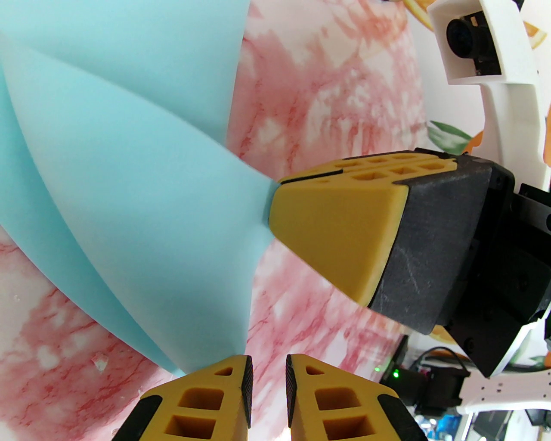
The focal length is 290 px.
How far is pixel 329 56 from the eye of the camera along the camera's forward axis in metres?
0.162

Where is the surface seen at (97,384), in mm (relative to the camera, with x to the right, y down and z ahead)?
(-56, 54, 71)

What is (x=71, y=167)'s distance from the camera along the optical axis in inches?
2.38

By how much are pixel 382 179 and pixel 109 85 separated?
0.262 feet

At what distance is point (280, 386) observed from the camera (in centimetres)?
15.3

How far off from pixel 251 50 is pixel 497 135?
117 millimetres

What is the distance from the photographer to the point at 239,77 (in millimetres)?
107

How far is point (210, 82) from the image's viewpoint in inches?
3.82

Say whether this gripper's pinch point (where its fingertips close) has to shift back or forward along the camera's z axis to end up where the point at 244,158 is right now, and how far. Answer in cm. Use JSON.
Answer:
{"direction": "forward", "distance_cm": 2.3}

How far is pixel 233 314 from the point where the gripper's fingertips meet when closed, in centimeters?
2.4

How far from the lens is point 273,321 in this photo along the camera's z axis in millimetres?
140

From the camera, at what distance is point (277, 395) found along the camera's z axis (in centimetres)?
15.1

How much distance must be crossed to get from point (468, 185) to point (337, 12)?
0.581ft

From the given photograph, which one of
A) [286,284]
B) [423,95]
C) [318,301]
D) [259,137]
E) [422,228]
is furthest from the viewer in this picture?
[423,95]

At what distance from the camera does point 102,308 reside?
7.4 centimetres

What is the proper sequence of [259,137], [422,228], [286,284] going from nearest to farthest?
1. [422,228]
2. [259,137]
3. [286,284]

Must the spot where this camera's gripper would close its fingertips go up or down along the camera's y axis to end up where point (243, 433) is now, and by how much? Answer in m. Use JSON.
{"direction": "down", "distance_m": 0.018}

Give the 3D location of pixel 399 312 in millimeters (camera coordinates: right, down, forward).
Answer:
(40, 28, 79)

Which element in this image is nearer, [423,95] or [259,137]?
[259,137]

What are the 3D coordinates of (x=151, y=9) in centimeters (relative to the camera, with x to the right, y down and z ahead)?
(-3.9, -7.3, 7.2)

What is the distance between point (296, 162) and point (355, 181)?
0.068m

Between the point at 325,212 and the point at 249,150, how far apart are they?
52mm

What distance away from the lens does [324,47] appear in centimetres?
15.5

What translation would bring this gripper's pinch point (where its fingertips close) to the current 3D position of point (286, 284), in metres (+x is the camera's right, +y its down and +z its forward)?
(0.015, -0.014, 0.053)

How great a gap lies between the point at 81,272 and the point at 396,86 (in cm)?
34.0

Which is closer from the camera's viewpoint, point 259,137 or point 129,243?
point 129,243
